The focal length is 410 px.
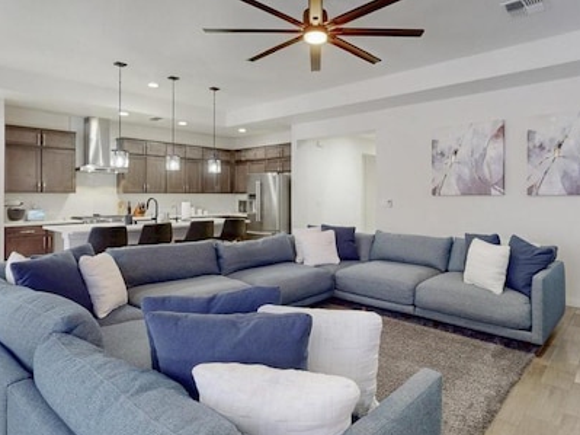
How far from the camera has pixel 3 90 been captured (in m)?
5.08

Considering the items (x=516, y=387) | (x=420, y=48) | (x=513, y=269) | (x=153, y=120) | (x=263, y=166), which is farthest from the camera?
(x=263, y=166)

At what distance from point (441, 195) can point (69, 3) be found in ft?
14.9

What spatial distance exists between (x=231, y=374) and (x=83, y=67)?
510 centimetres

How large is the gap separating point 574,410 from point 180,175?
6.98m

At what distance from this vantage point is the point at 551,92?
441 centimetres

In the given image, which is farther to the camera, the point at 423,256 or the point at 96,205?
the point at 96,205

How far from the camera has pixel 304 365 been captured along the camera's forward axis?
4.18ft

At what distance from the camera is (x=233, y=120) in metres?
7.46

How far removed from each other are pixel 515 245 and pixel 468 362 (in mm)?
1144

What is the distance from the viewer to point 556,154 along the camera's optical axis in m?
4.40

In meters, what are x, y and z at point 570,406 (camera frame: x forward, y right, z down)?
(2.42, 1.62, 1.08)

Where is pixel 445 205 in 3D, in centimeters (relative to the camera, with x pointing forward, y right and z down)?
(535, 204, -17)

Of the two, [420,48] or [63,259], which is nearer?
[63,259]

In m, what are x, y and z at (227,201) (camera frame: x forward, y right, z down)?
(9.19, -1.39, -0.38)

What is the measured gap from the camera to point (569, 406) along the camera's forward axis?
2.41 meters

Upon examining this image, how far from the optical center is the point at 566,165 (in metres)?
4.35

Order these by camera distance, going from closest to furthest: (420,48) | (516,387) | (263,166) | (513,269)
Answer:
1. (516,387)
2. (513,269)
3. (420,48)
4. (263,166)

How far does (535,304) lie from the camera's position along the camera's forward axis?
122 inches

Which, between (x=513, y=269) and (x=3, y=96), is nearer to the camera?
(x=513, y=269)

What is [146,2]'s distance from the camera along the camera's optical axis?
10.9 feet

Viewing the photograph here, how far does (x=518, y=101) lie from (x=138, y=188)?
605cm

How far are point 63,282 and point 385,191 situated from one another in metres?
4.48
